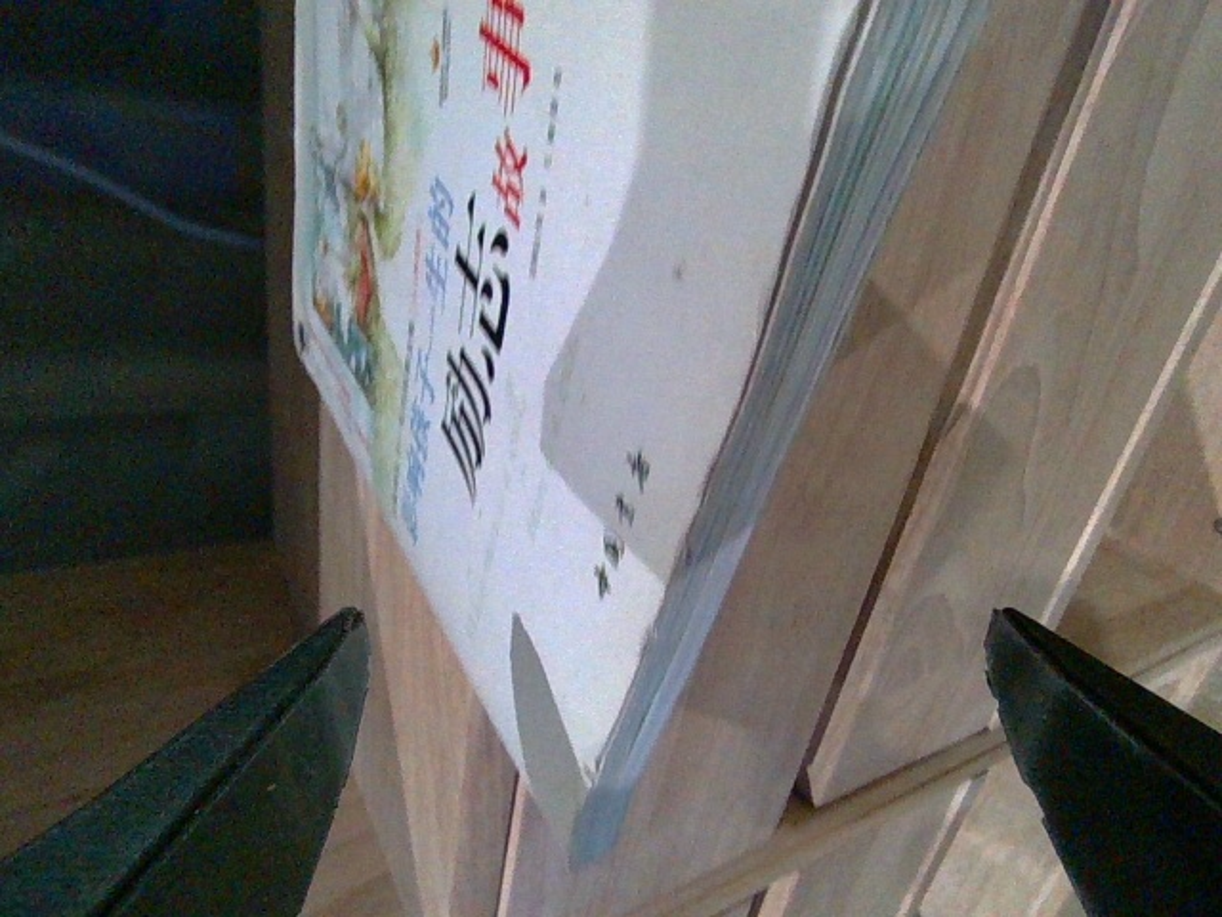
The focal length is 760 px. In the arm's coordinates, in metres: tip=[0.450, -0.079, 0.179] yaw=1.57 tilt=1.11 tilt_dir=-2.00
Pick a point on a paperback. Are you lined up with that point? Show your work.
Paperback: at (556, 287)
Spot straight below the gripper: (670, 637)
Gap right in the image: about -0.025 m
Gap up in the image: about 0.047 m
Image right, in the arm's axes = (cos(yaw), sin(yaw)) = (cos(1.57), sin(1.57)) = (0.001, 1.000)
Image up, in the arm's axes = (-sin(yaw), cos(yaw)) = (-1.000, 0.001)
Move = gap right * image right + gap up * image up = -0.025 * (0.001, 1.000) + 0.047 * (-1.000, 0.001) = (-0.047, -0.025) m
Target = tip + move = (0.450, -0.079) + (-0.047, -0.025) = (0.403, -0.104) m
Distance to move = sqrt((-0.047)^2 + (-0.025)^2) = 0.053 m
Lined up (within 0.02 m)? 0.053 >= 0.02, so no
